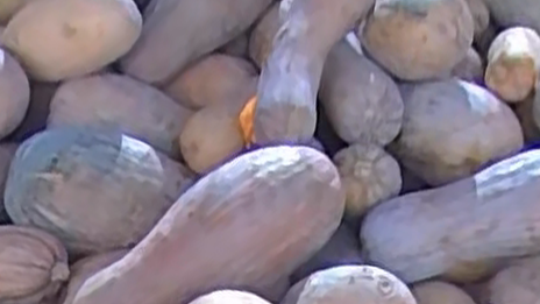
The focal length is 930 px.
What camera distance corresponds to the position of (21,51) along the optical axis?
147.5cm

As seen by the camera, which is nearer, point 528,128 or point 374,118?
point 374,118

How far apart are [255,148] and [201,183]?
112mm

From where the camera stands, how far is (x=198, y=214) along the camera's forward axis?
126.7 cm

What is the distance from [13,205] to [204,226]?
11.27 inches

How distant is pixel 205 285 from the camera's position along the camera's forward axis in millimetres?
1173

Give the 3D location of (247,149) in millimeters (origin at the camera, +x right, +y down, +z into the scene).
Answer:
(-33, -3, 1369)

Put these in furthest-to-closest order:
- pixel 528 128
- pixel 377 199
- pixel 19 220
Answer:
pixel 528 128
pixel 377 199
pixel 19 220

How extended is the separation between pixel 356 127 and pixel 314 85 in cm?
10.2

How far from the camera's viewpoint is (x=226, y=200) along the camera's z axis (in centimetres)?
124.8

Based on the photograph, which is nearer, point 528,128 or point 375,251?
point 375,251

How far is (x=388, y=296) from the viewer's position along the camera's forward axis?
3.892 feet

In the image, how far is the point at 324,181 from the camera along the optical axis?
1.339m

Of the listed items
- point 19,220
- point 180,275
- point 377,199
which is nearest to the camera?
point 180,275

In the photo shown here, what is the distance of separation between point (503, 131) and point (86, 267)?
0.739 meters

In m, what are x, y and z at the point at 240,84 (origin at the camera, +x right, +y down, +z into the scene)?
(-0.048, -0.109, 1.510)

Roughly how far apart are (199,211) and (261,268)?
0.114 metres

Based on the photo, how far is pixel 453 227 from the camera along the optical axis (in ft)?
4.729

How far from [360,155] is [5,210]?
53.7cm

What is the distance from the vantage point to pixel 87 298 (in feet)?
4.070

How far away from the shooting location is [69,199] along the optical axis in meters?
1.313

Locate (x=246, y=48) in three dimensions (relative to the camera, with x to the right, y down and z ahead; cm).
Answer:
(-4.0, -17.6, 158.8)

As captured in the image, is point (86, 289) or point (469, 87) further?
point (469, 87)
